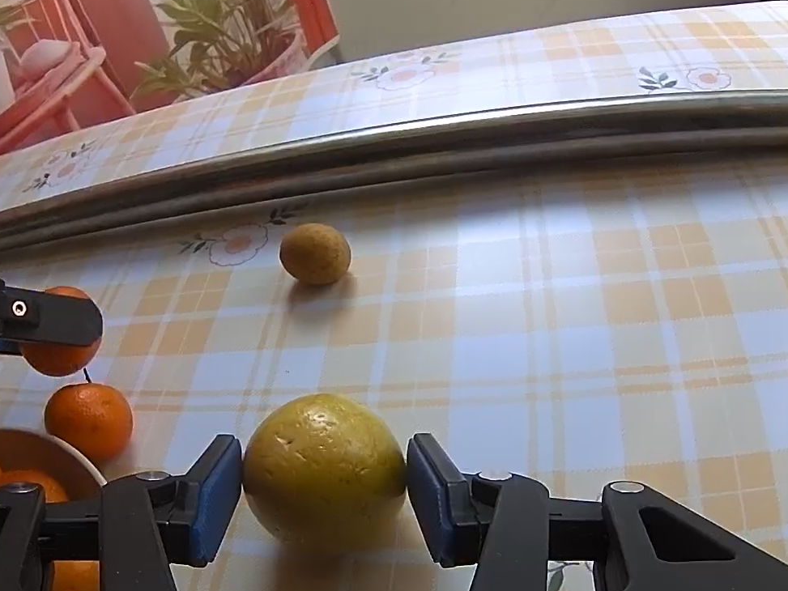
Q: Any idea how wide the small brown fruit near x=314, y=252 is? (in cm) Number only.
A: 3.1
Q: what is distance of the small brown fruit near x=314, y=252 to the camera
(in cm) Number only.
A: 24.6
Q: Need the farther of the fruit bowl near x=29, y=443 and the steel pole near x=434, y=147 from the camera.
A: steel pole
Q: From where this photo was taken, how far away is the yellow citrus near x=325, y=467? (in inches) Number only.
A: 5.2
